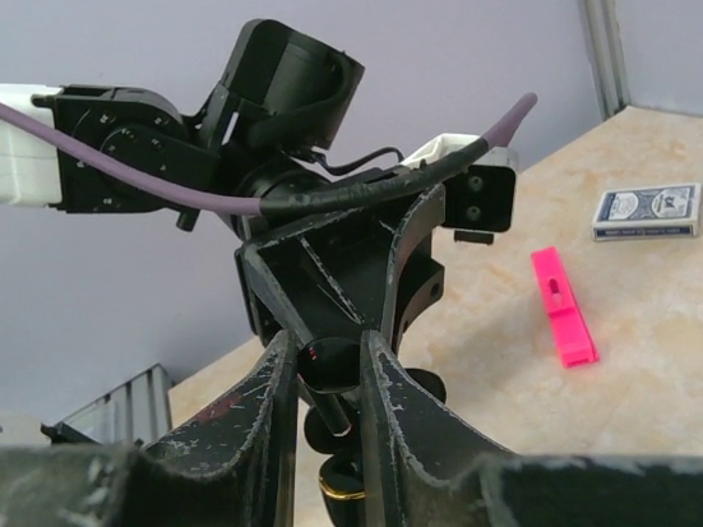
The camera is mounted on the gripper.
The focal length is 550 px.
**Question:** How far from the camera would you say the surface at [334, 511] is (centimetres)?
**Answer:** 18.2 centimetres

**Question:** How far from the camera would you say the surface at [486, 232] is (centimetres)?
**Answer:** 30.4 centimetres

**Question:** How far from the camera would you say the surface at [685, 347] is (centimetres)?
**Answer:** 41.1 centimetres

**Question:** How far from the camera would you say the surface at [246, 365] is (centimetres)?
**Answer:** 62.7 centimetres

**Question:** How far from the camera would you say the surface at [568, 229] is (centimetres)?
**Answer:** 58.7 centimetres

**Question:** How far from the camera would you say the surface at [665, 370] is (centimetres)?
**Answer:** 40.3 centimetres

